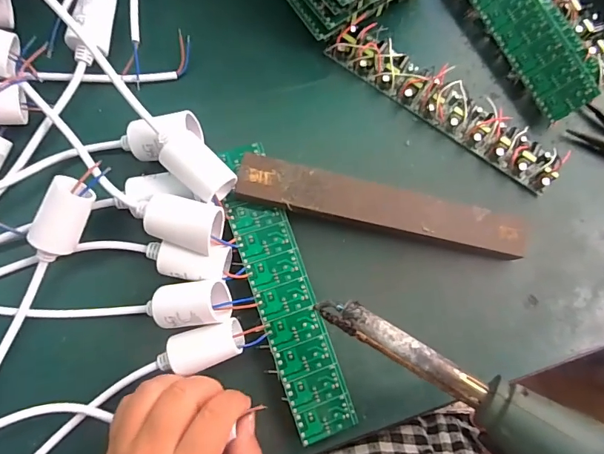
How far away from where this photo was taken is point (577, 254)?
312mm

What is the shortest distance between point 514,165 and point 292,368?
223 millimetres

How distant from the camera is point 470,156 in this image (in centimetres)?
32.5

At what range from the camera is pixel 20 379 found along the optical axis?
295 millimetres

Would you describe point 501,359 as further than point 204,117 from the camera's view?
No

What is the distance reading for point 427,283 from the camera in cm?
31.6

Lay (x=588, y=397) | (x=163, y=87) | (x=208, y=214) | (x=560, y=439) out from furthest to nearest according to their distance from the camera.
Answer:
1. (x=588, y=397)
2. (x=163, y=87)
3. (x=208, y=214)
4. (x=560, y=439)

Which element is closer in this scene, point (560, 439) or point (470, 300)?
point (560, 439)

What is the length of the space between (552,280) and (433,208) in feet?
0.36

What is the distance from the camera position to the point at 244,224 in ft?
0.97

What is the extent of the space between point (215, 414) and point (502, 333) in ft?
0.69

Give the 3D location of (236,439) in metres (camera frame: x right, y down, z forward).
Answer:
(-0.039, 0.129, 0.257)

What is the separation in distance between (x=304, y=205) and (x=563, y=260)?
8.01 inches

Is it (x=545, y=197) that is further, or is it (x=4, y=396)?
(x=545, y=197)

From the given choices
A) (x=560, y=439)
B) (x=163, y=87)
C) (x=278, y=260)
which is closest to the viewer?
(x=560, y=439)

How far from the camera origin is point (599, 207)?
31.6cm

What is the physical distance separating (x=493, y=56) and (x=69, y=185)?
331 millimetres

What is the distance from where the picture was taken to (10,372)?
0.951ft

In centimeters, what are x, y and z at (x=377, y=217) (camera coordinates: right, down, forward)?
(5.3, -0.6, 29.0)

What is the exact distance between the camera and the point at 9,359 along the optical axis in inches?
11.35

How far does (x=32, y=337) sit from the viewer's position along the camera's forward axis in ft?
0.97

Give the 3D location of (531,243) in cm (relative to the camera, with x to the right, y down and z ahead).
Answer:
(17.6, 1.3, 31.2)

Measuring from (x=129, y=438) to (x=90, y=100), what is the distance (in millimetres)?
232
